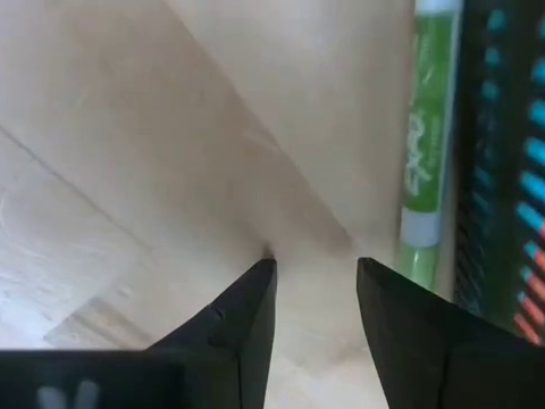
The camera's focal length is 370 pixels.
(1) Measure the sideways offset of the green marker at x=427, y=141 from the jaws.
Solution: Right: 2.7 cm.
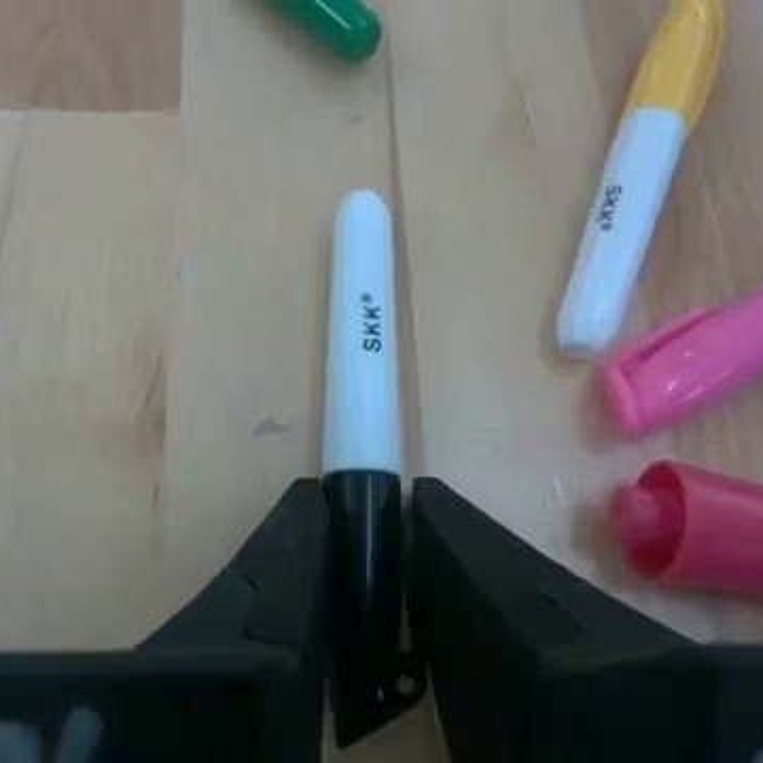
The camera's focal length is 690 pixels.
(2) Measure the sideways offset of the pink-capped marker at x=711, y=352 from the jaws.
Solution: Right: 5.2 cm.
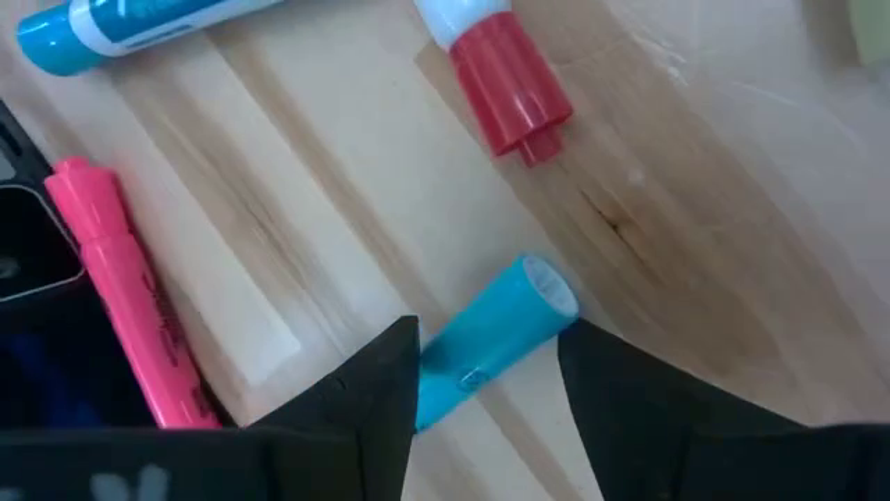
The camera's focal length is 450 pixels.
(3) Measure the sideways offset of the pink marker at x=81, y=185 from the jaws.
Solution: Left: 12.8 cm.
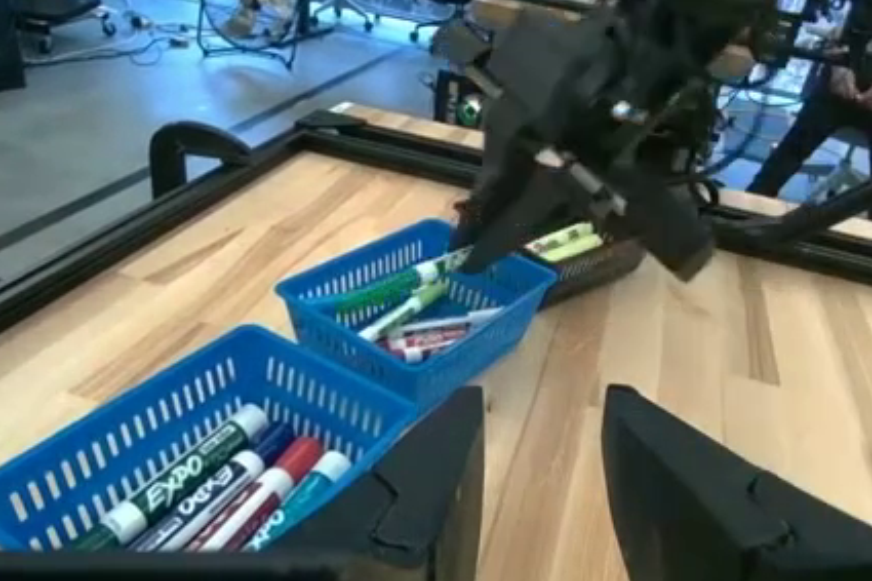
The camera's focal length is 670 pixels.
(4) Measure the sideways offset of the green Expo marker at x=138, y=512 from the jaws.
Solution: Left: 16.6 cm.
